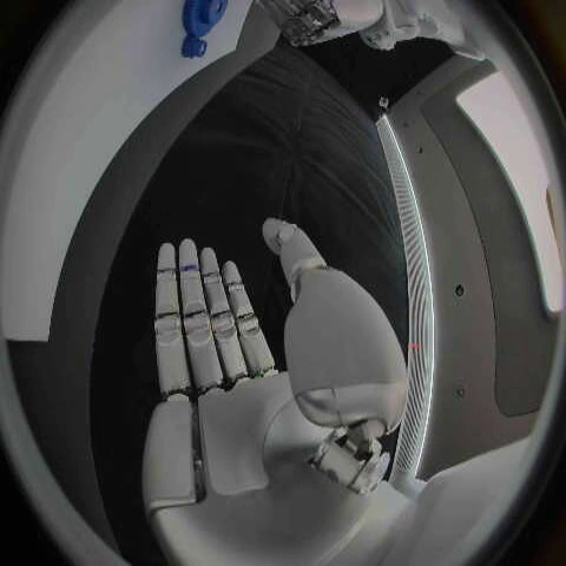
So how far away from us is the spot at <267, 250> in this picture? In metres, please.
That's 0.594 metres.
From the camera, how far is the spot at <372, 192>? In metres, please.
1.097 metres.
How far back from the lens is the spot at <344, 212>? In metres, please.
Estimated at 0.867 metres.
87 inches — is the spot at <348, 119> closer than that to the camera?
yes
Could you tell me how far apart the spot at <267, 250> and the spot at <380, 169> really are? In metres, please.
I'd say 1.559 metres.
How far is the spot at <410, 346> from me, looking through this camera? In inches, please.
Somewhere near 40.7 inches.
